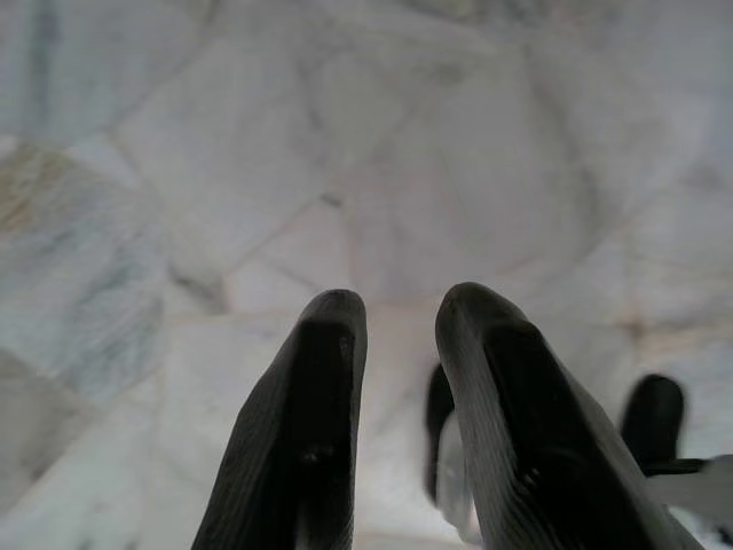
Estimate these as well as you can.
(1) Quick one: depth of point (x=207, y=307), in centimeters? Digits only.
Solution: 71.3
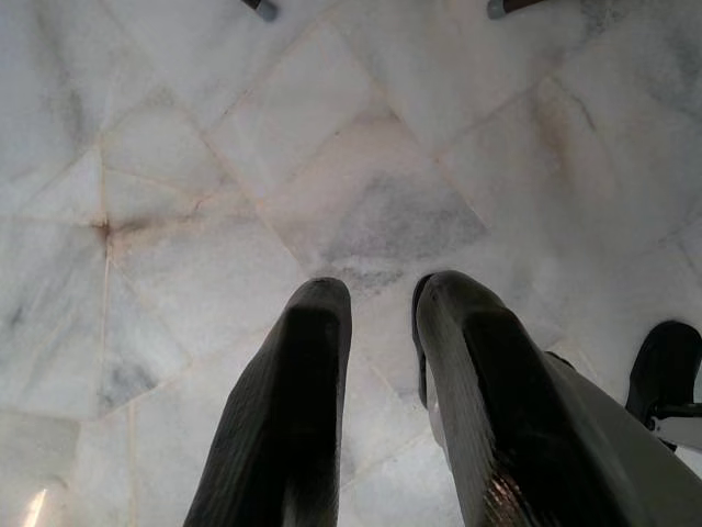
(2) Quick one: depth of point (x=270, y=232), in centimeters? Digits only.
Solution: 68.5
